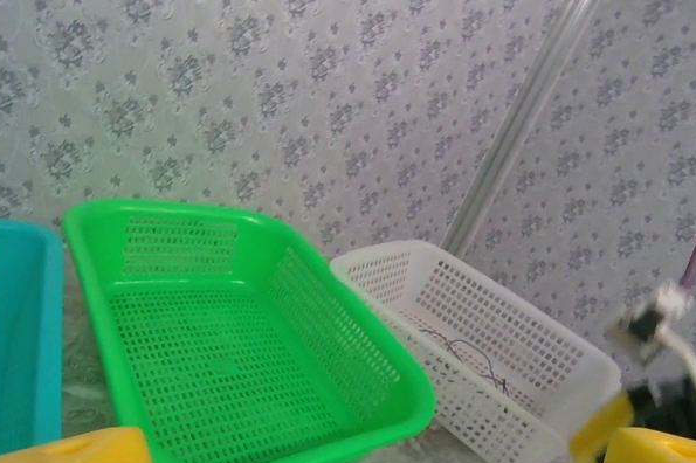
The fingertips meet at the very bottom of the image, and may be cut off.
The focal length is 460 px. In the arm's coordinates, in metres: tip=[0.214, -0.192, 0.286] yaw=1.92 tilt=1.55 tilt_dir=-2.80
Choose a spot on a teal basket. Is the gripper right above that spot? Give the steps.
Teal basket: at (27, 263)
Going straight down, the gripper lands: below the picture
Gap right in the picture ≈ -0.245 m
Gap up in the picture ≈ 0.283 m
Picture right, in the arm's axes = (cos(yaw), sin(yaw)) = (cos(1.92), sin(1.92)) = (-0.342, 0.940)
Picture up, in the arm's axes = (-sin(yaw), cos(yaw)) = (-0.940, -0.342)
Move = gap right × picture right + gap up × picture up = -0.245 × (-0.342, 0.940) + 0.283 × (-0.940, -0.342) = (-0.182, -0.327) m
Target = tip + move = (0.214, -0.192) + (-0.182, -0.327) = (0.032, -0.519) m
Length of the move = √((-0.182)² + (-0.327)²) = 0.374 m
Lined up (within 0.02 m)? 0.374 ≥ 0.02, so no
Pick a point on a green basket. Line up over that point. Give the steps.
Green basket: at (261, 379)
Going straight down, the gripper lands: below the picture
Gap right in the picture ≈ -0.024 m
Gap up in the picture ≈ 0.317 m
Picture right, in the arm's axes = (cos(yaw), sin(yaw)) = (cos(1.92), sin(1.92)) = (-0.342, 0.940)
Picture up, in the arm's axes = (-sin(yaw), cos(yaw)) = (-0.940, -0.342)
Move = gap right × picture right + gap up × picture up = -0.024 × (-0.342, 0.940) + 0.317 × (-0.940, -0.342) = (-0.290, -0.131) m
Target = tip + move = (0.214, -0.192) + (-0.290, -0.131) = (-0.076, -0.323) m
Length of the move = √((-0.290)² + (-0.131)²) = 0.318 m
Lined up already (within 0.02 m)? 0.318 ≥ 0.02, so no
